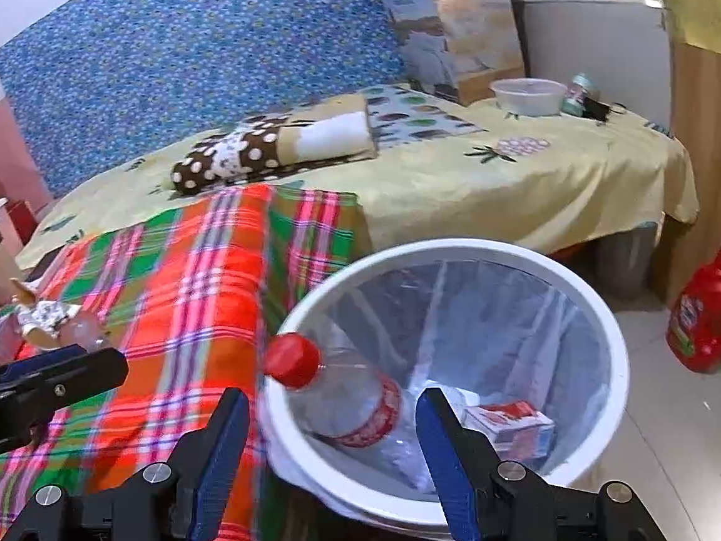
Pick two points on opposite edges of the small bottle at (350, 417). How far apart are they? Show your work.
Physical size ≈ 5.4 cm
Edge pixels: (337, 444), (376, 369)
Size in pixels = √((376 - 337)² + (444 - 369)²) = 85 px
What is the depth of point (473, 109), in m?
0.969
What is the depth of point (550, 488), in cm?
6.8
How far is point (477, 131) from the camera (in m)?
0.796
